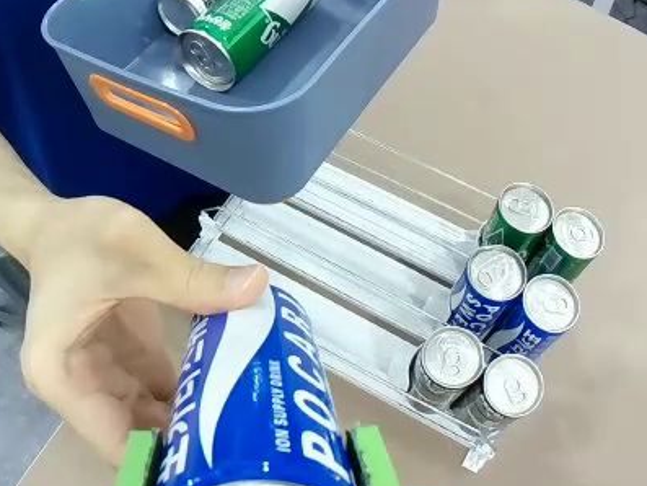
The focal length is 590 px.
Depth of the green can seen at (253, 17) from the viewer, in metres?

Looks like 0.389 m.

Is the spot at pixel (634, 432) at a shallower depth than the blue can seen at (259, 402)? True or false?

False

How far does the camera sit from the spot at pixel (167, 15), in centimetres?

Around 41.3 cm.

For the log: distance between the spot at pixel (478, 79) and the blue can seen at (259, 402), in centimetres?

About 72.4 cm, straight-line.

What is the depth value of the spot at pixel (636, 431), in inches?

21.7 in, roughly.

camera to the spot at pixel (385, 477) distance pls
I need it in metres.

Roughly 0.124 m.

